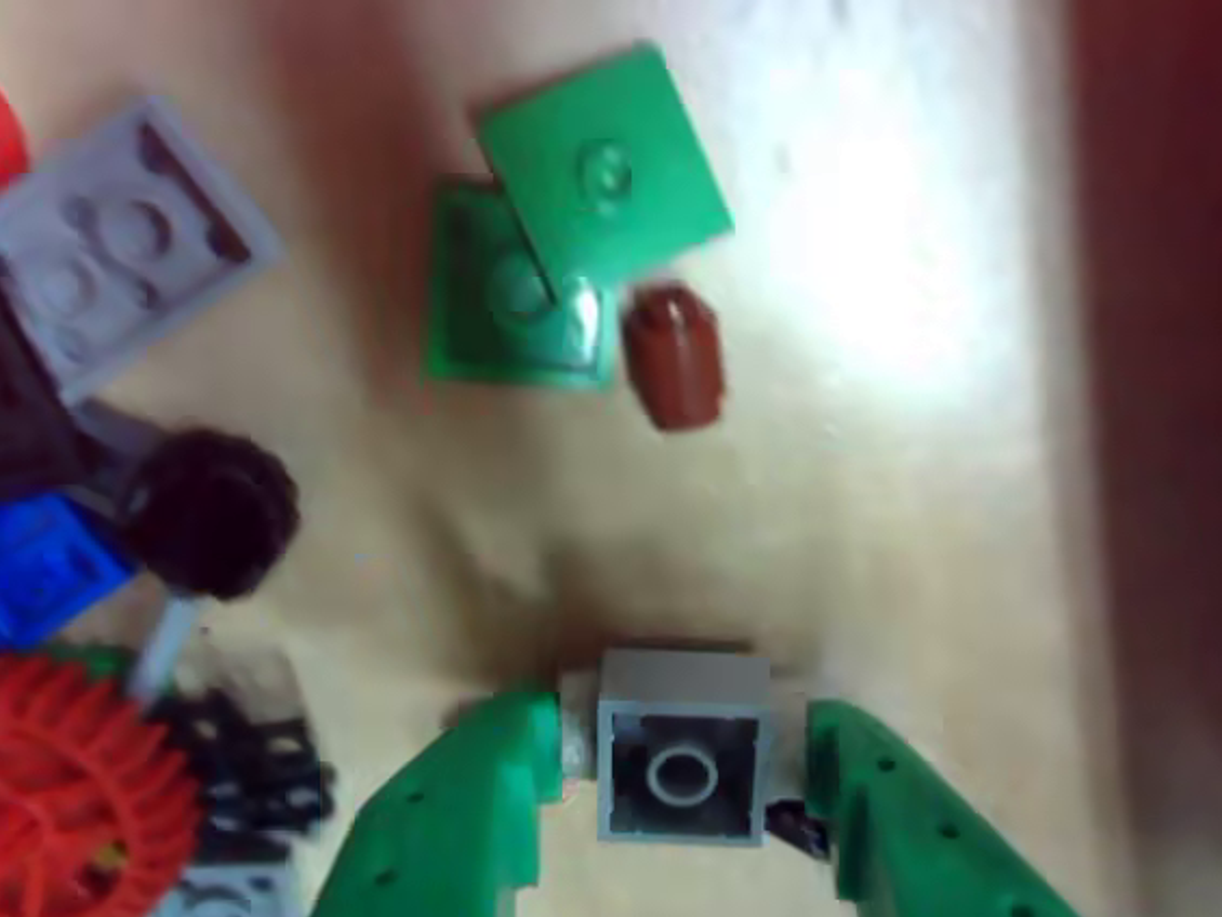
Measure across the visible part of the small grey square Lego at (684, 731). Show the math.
Physical span ≈ 2.9 cm
Endpoints: (681, 842), (687, 652)
Span in the image = √((687 − 681)² + (842 − 652)²) = 190 px
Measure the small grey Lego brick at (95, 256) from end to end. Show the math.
Physical span ≈ 3.4 cm
Endpoints: (17, 314), (220, 166)
Span in the image = √((220 − 17)² + (314 − 166)²) = 251 px
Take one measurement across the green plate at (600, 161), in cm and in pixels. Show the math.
Physical span ≈ 2.5 cm
Endpoints: (518, 215), (694, 137)
Span in the image = √((694 − 518)² + (215 − 137)²) = 193 px
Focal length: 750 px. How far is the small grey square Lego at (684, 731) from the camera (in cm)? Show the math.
Distance = focal length × physical span ÷ span in the image = 750 × 2.9 ÷ 190 = 11.4 cm
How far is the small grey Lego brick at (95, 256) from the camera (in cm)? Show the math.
Distance = focal length × physical span ÷ span in the image = 750 × 3.4 ÷ 251 = 10.2 cm
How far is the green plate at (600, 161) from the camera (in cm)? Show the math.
Distance = focal length × physical span ÷ span in the image = 750 × 2.5 ÷ 193 = 9.7 cm
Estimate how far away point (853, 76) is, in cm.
9.9
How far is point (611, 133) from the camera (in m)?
0.096
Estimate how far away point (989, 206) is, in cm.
10.5
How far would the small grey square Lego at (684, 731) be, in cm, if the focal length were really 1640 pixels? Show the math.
Distance = focal length × physical span ÷ span in the image = 1640 × 2.9 ÷ 190 = 25.0 cm
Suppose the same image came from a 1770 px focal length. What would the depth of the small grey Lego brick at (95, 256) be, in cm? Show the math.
Distance = focal length × physical span ÷ span in the image = 1770 × 3.4 ÷ 251 = 24.0 cm
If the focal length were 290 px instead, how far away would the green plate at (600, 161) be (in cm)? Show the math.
Distance = focal length × physical span ÷ span in the image = 290 × 2.5 ÷ 193 = 3.8 cm
